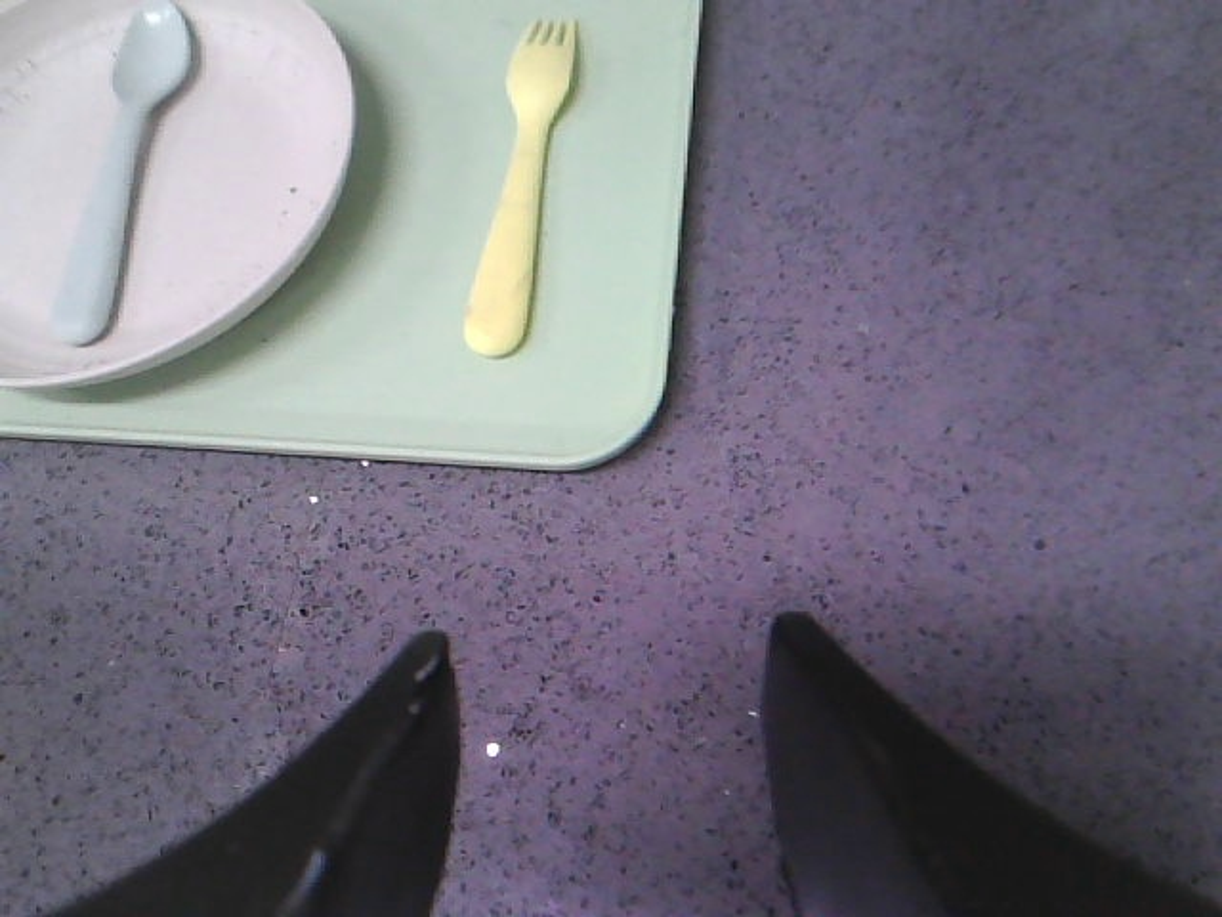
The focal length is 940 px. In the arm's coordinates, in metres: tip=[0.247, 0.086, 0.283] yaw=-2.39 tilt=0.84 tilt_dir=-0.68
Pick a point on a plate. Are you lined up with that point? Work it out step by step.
Plate: pixel (249, 148)
Going straight down, the gripper lands at: (725, 816)
Error right in the picture ≈ -0.170 m
Error up in the picture ≈ 0.253 m
Picture right, in the arm's axes = (cos(yaw), sin(yaw)) = (cos(-2.39), sin(-2.39)) = (-0.731, -0.683)
Picture up, in the arm's axes = (-sin(yaw), cos(yaw)) = (0.683, -0.731)
Move = error right · picture right + error up · picture up = -0.170 · (-0.731, -0.683) + 0.253 · (0.683, -0.731) = (0.297, -0.069) m
Target = tip + move = (0.247, 0.086) + (0.297, -0.069) = (0.544, 0.017) m
Length of the move = √(0.297² + (-0.069)²) = 0.305 m
Lined up (within 0.02 m)? 0.305 ≥ 0.02, so no
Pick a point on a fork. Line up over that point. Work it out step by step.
Fork: pixel (541, 65)
Going straight down, the gripper lands at: (725, 816)
Error right in the picture ≈ -0.051 m
Error up in the picture ≈ 0.280 m
Picture right, in the arm's axes = (cos(yaw), sin(yaw)) = (cos(-2.39), sin(-2.39)) = (-0.731, -0.683)
Picture up, in the arm's axes = (-sin(yaw), cos(yaw)) = (0.683, -0.731)
Move = error right · picture right + error up · picture up = -0.051 · (-0.731, -0.683) + 0.280 · (0.683, -0.731) = (0.229, -0.170) m
Target = tip + move = (0.247, 0.086) + (0.229, -0.170) = (0.476, -0.084) m
Length of the move = √(0.229² + (-0.170)²) = 0.285 m
Lined up before the move (within 0.02 m)? 0.285 ≥ 0.02, so no
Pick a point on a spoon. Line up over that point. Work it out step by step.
Spoon: pixel (155, 52)
Going straight down, the gripper lands at: (725, 816)
Error right in the picture ≈ -0.210 m
Error up in the picture ≈ 0.299 m
Picture right, in the arm's axes = (cos(yaw), sin(yaw)) = (cos(-2.39), sin(-2.39)) = (-0.731, -0.683)
Picture up, in the arm's axes = (-sin(yaw), cos(yaw)) = (0.683, -0.731)
Move = error right · picture right + error up · picture up = -0.210 · (-0.731, -0.683) + 0.299 · (0.683, -0.731) = (0.358, -0.075) m
Target = tip + move = (0.247, 0.086) + (0.358, -0.075) = (0.605, 0.011) m
Length of the move = √(0.358² + (-0.075)²) = 0.366 m
Lined up before the move (within 0.02 m)? 0.366 ≥ 0.02, so no
